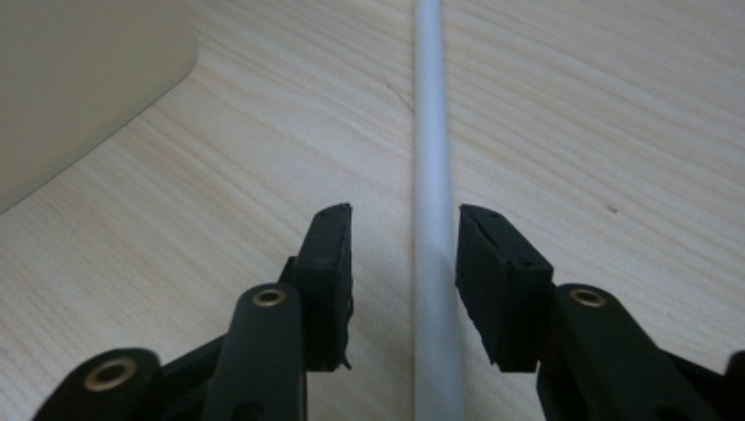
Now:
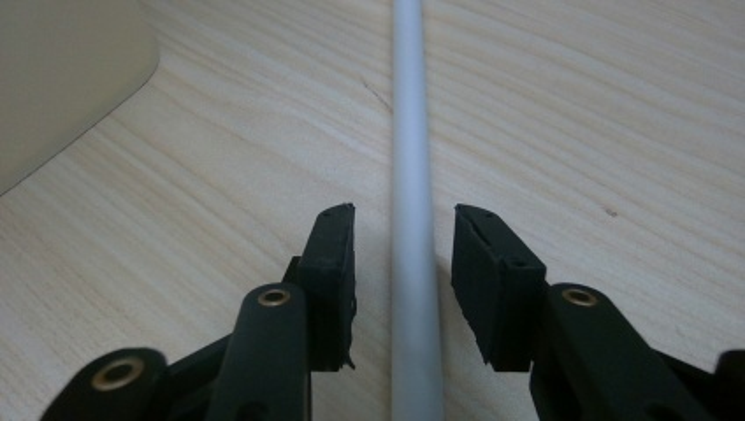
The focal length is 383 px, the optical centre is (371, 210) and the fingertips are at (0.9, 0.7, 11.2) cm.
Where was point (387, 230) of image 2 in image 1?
[409, 221]
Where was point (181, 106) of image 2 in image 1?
[219, 99]
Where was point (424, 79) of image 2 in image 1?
[443, 82]
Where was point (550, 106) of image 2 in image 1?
[558, 111]
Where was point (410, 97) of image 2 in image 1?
[431, 98]
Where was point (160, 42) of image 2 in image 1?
[198, 40]
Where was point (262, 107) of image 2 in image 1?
[294, 103]
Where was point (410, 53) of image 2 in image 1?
[431, 58]
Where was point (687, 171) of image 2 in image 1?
[682, 174]
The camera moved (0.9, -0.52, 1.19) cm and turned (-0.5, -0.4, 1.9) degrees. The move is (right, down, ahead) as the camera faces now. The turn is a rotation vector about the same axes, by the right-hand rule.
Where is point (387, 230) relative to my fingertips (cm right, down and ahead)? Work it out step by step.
In image 1: (409, 221)
Lens distortion: small
Corrected for the turn = (409, 221) rotated by (0.5, 0.4, -1.9) degrees = (412, 216)
Shift in x = 412 - 387 = 25 px
Pixels from centre = 412 - 371 = 41 px
Depth = (focal length * move right - pixels from centre * move ahead) / shift = (383 * 0.9 - 41 * 1.19) / 25 = (344.7 - 48.79) / 25 = 295.91 / 25 = 11.8 cm
Right of the camera = (x - centre x) * depth / focal length = (387 - 371) * 11.8 / 383 = 0.5 cm
Down from the camera = (y - centre y) * depth / focal length = (230 - 210) * 11.8 / 383 = 0.6 cm
Offset = (right, down, depth) - fingertips = (0.5, 0.6, 11.8) - (0.9, 0.7, 11.2) = (-0.4, -0.1, 0.6) cm
Would the fingertips close on that exact spot? maybe
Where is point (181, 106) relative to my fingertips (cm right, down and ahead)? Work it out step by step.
In image 1: (219, 99)
Lens distortion: small
Corrected for the turn = (219, 99) rotated by (0.5, 0.4, -1.9) degrees = (218, 101)
Shift in x = 218 - 181 = 37 px
Pixels from centre = 218 - 371 = -153 px
Depth = (focal length * move right - pixels from centre * move ahead) / shift = (383 * 0.9 - (-153) * 1.19) / 37 = (344.7 - (-182.07)) / 37 = 526.77 / 37 = 14.2 cm
Right of the camera = (x - centre x) * depth / focal length = (181 - 371) * 14.2 / 383 = -7.0 cm
Down from the camera = (y - centre y) * depth / focal length = (106 - 210) * 14.2 / 383 = -3.9 cm
Offset = (right, down, depth) - fingertips = (-7.0, -3.9, 14.2) - (0.9, 0.7, 11.2) = (-7.9, -4.6, 3.0) cm
Would the fingertips close on that exact spot? no
